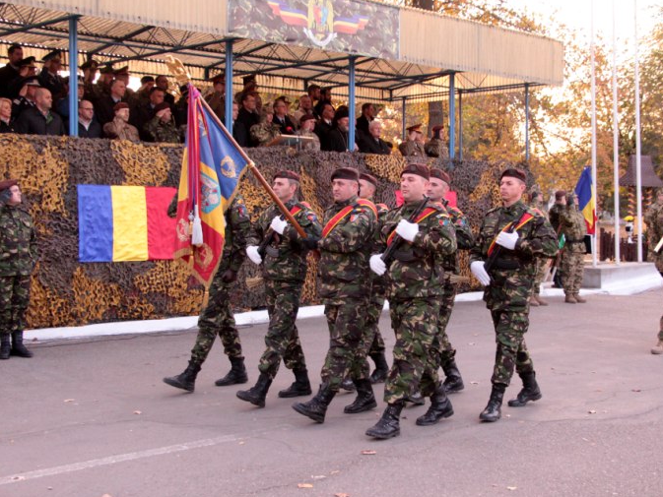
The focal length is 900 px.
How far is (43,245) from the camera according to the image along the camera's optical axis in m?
11.3

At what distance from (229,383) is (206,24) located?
626cm

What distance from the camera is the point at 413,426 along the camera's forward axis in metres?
6.85

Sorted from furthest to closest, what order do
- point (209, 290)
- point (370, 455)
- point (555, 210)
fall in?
point (555, 210) → point (209, 290) → point (370, 455)

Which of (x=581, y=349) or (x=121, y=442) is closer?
(x=121, y=442)

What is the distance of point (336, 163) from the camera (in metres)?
14.8

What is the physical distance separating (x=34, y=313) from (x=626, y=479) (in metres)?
8.00

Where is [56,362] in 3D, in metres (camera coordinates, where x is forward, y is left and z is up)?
(9.73, 2.94, -1.22)

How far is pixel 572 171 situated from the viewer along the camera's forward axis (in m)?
39.2

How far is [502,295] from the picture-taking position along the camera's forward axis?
714 centimetres

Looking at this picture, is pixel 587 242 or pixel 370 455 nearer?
pixel 370 455

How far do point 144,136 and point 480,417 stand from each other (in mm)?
8182

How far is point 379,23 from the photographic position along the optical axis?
1482 centimetres

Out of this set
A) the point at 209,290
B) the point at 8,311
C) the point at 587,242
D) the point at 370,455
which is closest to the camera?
the point at 370,455

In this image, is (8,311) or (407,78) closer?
(8,311)

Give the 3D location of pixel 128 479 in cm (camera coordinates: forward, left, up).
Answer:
(551, 124, -141)

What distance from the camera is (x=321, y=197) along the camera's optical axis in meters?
14.7

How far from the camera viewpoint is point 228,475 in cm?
558

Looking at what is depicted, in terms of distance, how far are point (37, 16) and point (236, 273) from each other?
7175 millimetres

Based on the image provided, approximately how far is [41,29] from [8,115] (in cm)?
349

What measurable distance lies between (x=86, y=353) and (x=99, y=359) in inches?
17.7

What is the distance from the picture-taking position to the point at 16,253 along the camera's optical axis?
399 inches

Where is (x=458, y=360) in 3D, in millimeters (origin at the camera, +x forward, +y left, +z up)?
(9915, -1418, -1253)
